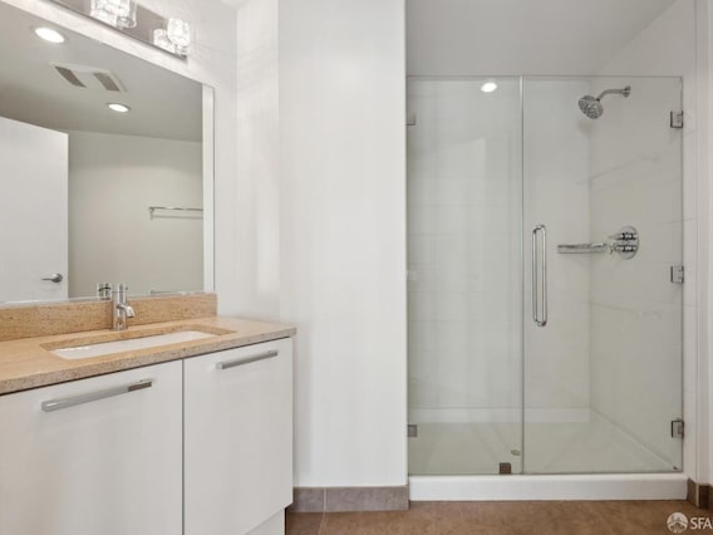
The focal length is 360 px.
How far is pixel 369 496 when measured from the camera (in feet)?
5.75

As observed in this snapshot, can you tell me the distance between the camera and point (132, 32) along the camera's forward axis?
5.00 ft

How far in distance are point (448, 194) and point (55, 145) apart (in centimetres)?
194

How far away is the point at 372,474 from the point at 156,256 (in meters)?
1.48

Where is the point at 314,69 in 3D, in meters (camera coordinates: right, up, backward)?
(-0.21, 0.99, -1.77)

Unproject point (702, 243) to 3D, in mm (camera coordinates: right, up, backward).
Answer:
(1745, 124, -1833)

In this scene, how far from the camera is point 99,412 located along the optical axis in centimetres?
95

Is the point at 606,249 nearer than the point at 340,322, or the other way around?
the point at 340,322

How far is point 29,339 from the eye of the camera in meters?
1.24

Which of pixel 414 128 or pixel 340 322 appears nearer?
pixel 340 322

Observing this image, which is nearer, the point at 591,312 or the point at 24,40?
the point at 24,40

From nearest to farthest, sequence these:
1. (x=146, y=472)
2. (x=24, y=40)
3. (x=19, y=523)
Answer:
(x=19, y=523) → (x=146, y=472) → (x=24, y=40)

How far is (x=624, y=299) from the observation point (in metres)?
2.22

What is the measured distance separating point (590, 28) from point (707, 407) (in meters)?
2.20

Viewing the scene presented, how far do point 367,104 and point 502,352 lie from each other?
1.71 meters

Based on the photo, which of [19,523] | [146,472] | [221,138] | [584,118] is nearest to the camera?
[19,523]

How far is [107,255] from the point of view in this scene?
58.0 inches

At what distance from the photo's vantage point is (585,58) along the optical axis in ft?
7.95

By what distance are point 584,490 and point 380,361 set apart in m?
1.25

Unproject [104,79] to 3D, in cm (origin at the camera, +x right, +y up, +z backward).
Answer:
(-106, 79, -148)

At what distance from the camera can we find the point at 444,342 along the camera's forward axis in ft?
7.48

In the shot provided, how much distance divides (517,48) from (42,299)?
9.50 feet

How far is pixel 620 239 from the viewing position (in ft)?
7.32
